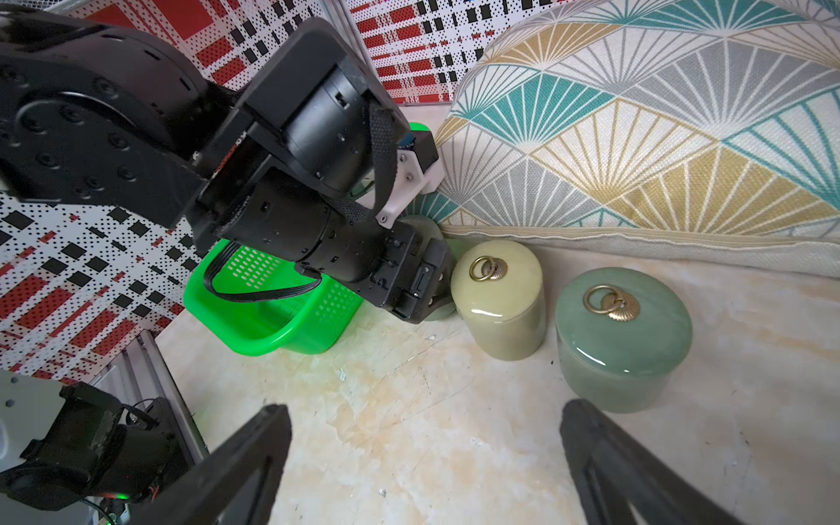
### Need the pale green tea canister @ (497, 276)'s length. Write numbers in words.
one hundred eight millimetres

